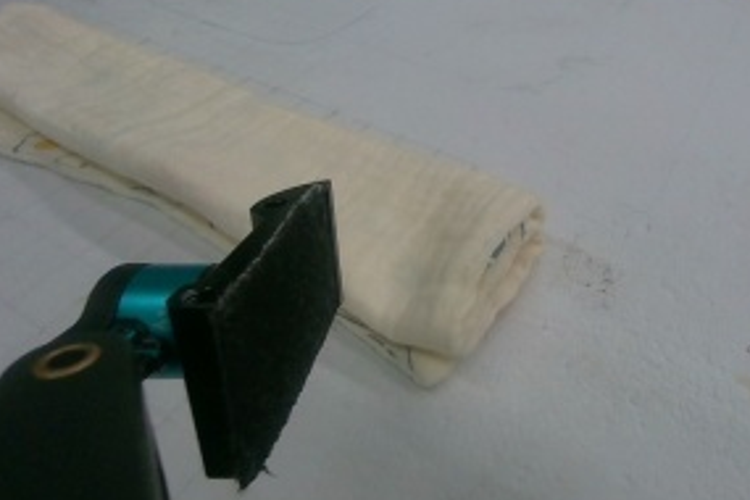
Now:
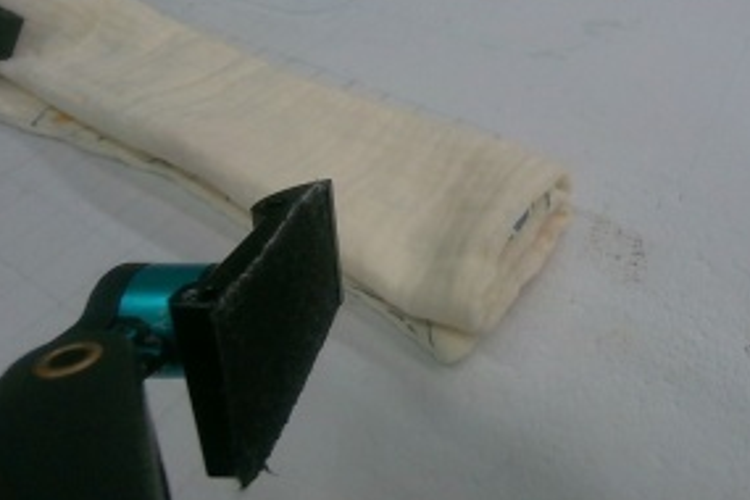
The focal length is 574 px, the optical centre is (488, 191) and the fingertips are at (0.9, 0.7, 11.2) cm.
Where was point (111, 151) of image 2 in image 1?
[95, 178]
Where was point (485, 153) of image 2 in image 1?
[464, 184]
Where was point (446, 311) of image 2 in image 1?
[426, 336]
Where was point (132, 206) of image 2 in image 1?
[116, 233]
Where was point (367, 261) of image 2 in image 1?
[351, 290]
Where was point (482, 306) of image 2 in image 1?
[462, 331]
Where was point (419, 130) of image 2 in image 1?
[400, 160]
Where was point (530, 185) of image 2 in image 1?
[507, 214]
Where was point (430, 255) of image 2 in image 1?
[413, 283]
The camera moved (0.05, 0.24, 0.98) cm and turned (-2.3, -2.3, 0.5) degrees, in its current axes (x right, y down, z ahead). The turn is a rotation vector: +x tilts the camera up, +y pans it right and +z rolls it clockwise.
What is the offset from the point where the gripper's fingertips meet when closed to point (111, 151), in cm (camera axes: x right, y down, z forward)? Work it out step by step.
In image 1: (95, 178)
Lens distortion: small
Corrected for the turn = (95, 178) rotated by (2.3, 2.3, -0.5) degrees = (127, 159)
Parallax in x = 127 − 111 = 16 px
Pixels from centre = 127 − 488 = -361 px
Depth = (focal length × move right − pixels from centre × move ahead) / parallax = (574 × 0.05 − (-361) × 0.98) / 16 = (28.7 − (-353.78)) / 16 = 382.48 / 16 = 23.9 cm
Right of the camera ≈ -15.9 cm
Down from the camera ≈ -1.7 cm
From the fingertips = (right, down, depth) − fingertips = (-15.9, -1.7, 23.9) − (0.9, 0.7, 11.2) = (-16.8, -2.4, 12.7) cm
Between the fingers? no
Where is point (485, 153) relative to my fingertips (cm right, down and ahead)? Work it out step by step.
In image 1: (464, 184)
Lens distortion: small
Corrected for the turn = (464, 184) rotated by (2.3, 2.3, -0.5) degrees = (487, 161)
Parallax in y = 161 − 153 = 8 px, too small to triangulate
Estimated depth ≈ 19.4 cm
Right of the camera = (x − centre x) × depth / focal length = (485 − 488) × 19.4 / 574 = -0.1 cm
Down from the camera = (y − centre y) × depth / focal length = (153 − 191) × 19.4 / 574 = -1.3 cm
From the fingertips = (right, down, depth) − fingertips = (-0.1, -1.3, 19.4) − (0.9, 0.7, 11.2) = (-1.0, -2.0, 8.2) cm
Between the fingers? no
